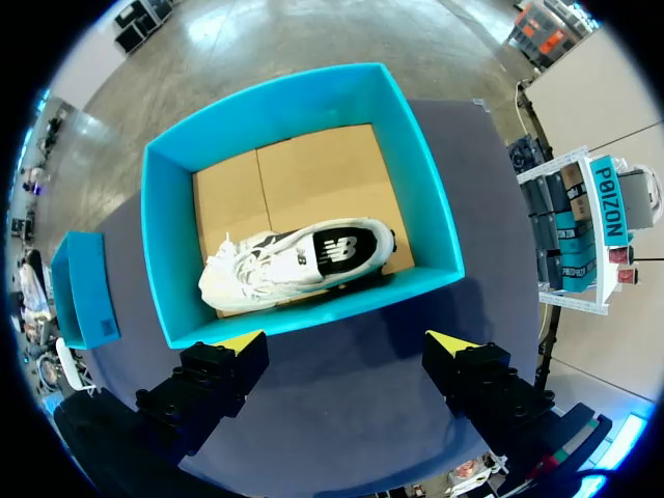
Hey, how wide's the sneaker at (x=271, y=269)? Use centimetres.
I'd put it at 7.0 centimetres.
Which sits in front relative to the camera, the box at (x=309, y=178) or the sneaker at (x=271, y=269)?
The sneaker, by the look of it.
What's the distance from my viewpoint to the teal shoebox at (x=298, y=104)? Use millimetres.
About 258 millimetres from the camera.
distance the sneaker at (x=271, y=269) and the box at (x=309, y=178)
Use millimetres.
My estimate is 174 millimetres.
